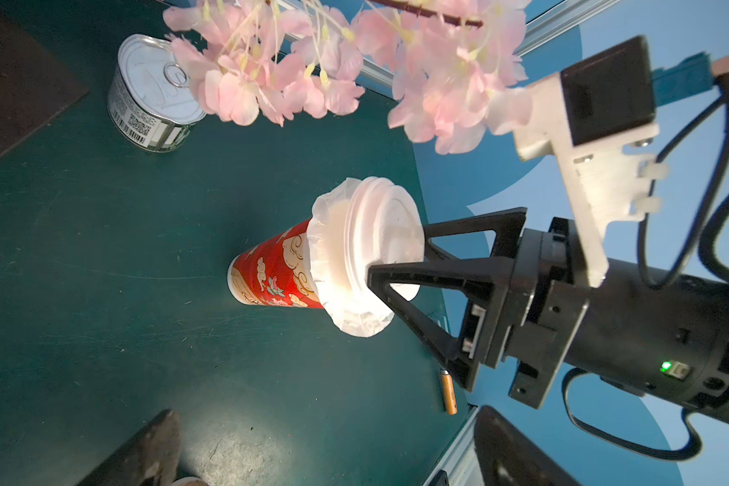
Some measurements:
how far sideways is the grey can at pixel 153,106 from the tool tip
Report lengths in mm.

147 to the left

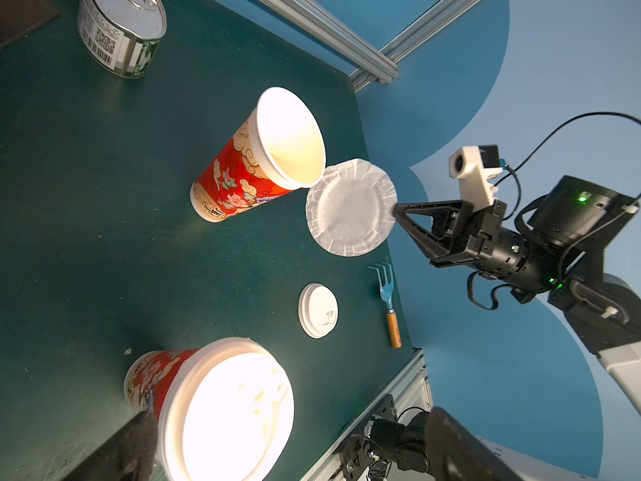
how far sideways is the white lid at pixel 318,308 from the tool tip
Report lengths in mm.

48 to the right

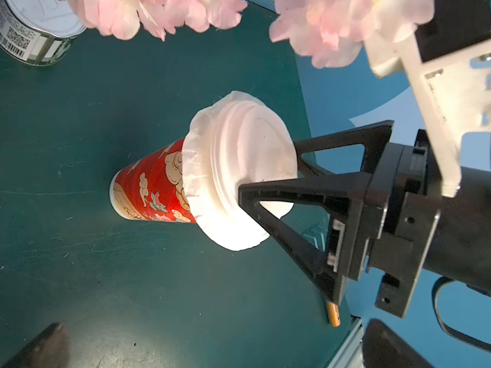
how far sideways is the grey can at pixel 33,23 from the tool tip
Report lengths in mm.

152 to the left

